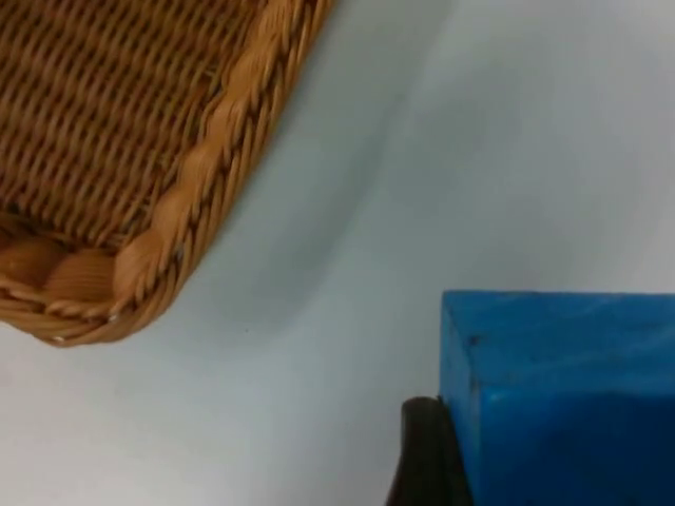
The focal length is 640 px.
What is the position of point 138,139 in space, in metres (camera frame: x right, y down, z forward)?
(-0.089, -0.060, 0.292)

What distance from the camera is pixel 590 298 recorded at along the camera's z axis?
0.12 metres

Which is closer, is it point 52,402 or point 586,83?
point 52,402

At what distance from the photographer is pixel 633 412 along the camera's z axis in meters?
0.08

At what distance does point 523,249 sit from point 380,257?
2.96 inches

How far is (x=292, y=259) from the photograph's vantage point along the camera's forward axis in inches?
12.19

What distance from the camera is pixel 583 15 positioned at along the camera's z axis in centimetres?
34.6

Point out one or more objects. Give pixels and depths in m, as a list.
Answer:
- blue cube [564, 395]: 0.082 m

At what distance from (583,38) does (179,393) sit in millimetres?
276

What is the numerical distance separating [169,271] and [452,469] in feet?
0.54

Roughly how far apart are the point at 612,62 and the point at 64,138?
27.9 cm

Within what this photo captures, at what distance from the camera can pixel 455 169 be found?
1.073 ft

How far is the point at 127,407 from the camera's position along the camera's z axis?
0.29m

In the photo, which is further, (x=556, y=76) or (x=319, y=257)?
(x=556, y=76)

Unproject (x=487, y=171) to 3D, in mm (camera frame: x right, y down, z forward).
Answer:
(78, -51, 330)

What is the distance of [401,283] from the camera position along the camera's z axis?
0.32 metres

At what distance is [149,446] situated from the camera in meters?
0.29

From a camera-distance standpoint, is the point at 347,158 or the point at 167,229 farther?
the point at 347,158
